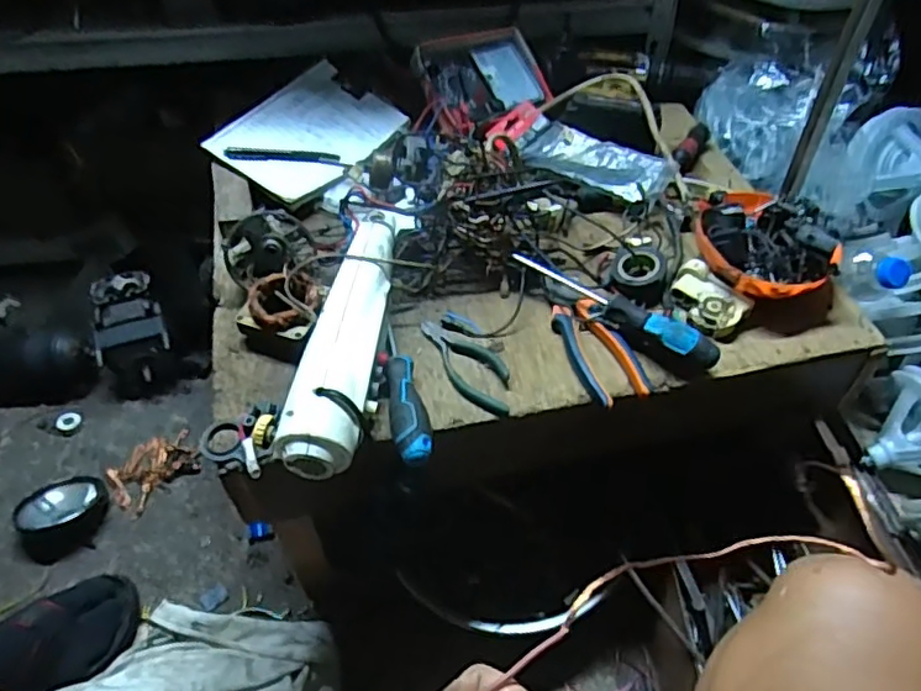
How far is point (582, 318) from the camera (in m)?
0.663
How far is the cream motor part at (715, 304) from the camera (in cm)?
69.9
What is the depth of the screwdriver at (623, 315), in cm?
67.5
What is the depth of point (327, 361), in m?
0.612
